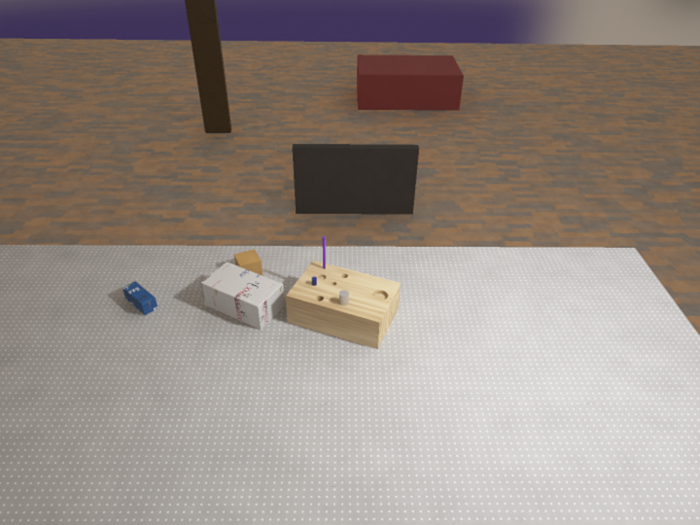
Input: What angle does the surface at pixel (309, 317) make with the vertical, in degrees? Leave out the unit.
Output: 0
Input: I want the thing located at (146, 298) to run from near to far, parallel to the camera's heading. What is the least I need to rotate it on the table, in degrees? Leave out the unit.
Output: 48
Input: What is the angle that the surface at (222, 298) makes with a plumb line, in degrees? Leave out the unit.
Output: 0
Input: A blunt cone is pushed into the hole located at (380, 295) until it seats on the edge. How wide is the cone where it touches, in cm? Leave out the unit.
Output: 2.4
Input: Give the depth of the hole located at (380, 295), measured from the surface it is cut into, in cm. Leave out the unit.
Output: 0.7
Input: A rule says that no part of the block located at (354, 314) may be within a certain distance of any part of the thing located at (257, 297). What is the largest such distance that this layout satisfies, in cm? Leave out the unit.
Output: 2.1
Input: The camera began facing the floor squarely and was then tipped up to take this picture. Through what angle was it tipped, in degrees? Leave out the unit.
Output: 53
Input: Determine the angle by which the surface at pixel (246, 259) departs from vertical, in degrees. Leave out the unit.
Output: 88
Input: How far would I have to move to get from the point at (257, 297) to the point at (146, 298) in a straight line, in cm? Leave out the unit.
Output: 17.6
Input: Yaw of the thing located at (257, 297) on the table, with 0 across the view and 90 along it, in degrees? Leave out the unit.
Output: 30
